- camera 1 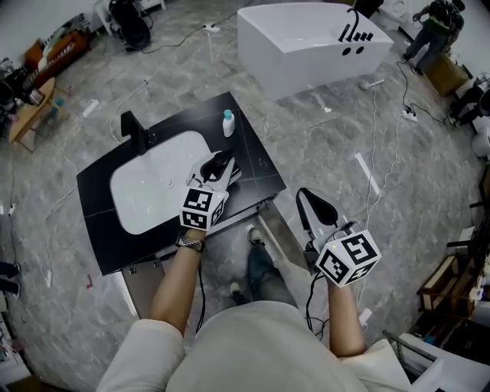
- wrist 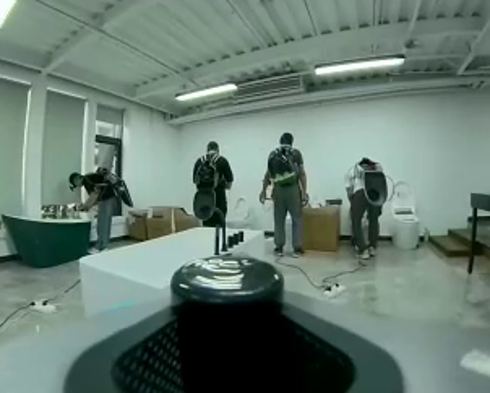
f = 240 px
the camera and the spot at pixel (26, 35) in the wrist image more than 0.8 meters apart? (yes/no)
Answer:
Yes
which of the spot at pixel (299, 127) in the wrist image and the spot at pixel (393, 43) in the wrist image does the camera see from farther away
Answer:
The spot at pixel (299, 127) in the wrist image
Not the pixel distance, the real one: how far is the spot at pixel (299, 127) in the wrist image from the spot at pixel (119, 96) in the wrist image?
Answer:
3.57 meters
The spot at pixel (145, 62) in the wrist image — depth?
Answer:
3.24 meters
